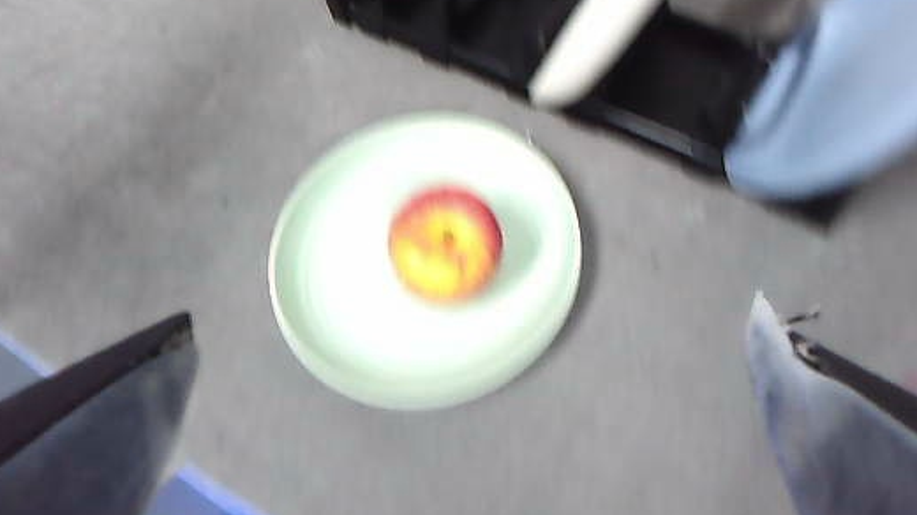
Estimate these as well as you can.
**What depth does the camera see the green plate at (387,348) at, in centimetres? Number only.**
49.7

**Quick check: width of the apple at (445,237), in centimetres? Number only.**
6.6

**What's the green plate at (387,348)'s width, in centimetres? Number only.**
19.9

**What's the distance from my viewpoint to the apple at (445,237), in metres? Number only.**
0.463

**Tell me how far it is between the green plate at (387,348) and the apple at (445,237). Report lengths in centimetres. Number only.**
8.8

